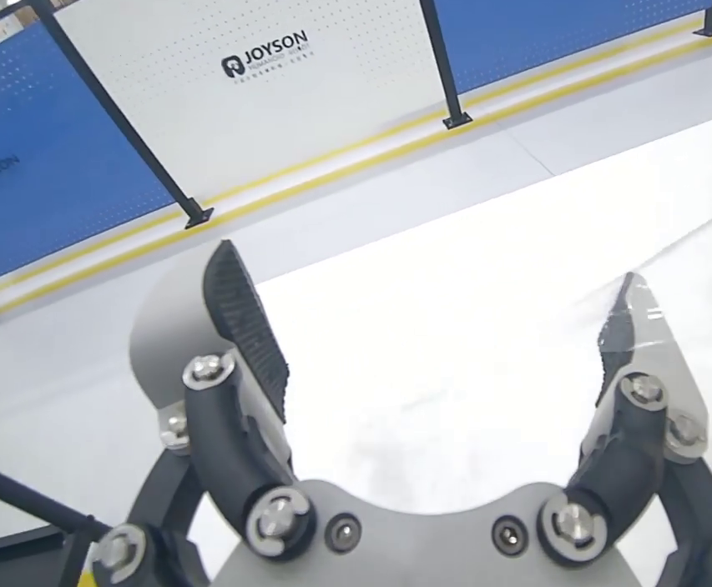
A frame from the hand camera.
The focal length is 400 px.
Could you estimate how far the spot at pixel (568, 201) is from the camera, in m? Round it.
0.33
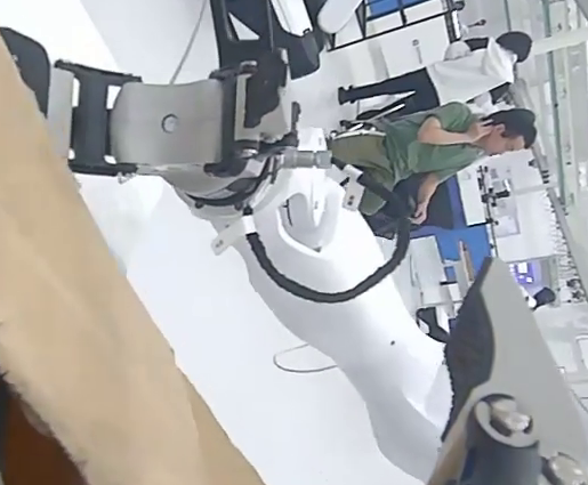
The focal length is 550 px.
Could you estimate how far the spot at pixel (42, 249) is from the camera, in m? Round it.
0.11
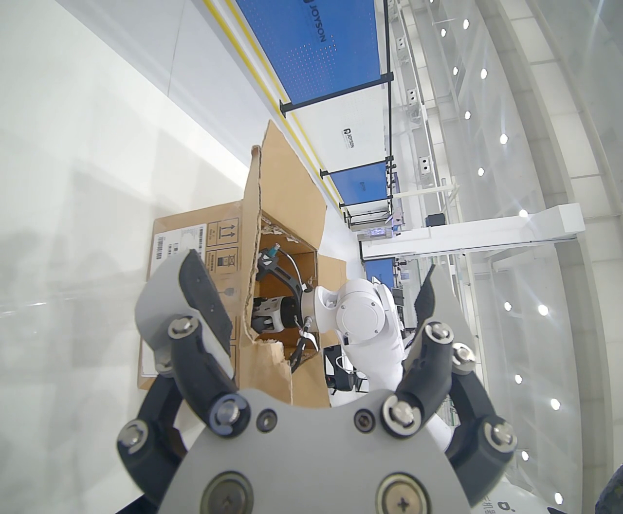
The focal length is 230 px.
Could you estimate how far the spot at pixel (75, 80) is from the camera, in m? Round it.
0.25
